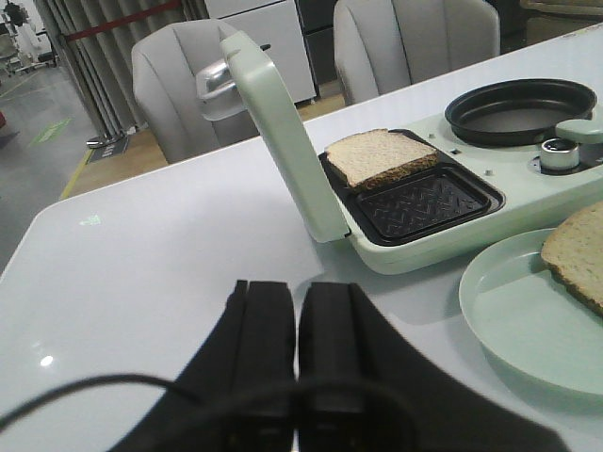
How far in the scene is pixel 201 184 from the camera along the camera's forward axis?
78.9 centimetres

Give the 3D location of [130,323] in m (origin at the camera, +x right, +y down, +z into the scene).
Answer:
(-0.190, 0.131, 0.513)

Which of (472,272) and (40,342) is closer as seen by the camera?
(472,272)

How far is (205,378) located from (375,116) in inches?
32.30

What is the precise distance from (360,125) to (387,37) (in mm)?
657

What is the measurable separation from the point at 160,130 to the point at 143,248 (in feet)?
3.30

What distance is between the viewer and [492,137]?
20.38 inches

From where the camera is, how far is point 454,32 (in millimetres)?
1340

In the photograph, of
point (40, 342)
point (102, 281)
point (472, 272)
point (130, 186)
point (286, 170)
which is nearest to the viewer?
point (286, 170)

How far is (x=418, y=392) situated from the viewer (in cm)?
7.0

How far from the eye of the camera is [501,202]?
431 millimetres

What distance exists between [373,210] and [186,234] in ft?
0.98

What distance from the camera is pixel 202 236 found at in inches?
25.15

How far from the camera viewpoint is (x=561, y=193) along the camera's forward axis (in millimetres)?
429

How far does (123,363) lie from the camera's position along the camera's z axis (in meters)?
0.46

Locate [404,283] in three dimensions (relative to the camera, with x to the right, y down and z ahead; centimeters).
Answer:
(10.0, 7.7, 45.1)

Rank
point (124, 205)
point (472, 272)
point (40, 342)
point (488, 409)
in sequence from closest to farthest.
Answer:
point (488, 409) < point (472, 272) < point (40, 342) < point (124, 205)

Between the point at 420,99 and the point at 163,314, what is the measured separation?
612 mm

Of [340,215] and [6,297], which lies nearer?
[340,215]

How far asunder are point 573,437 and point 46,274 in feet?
2.12

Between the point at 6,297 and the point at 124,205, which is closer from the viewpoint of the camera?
the point at 6,297

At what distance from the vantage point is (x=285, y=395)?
73 millimetres

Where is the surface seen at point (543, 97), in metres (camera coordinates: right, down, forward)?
(0.312, -0.139, 0.603)
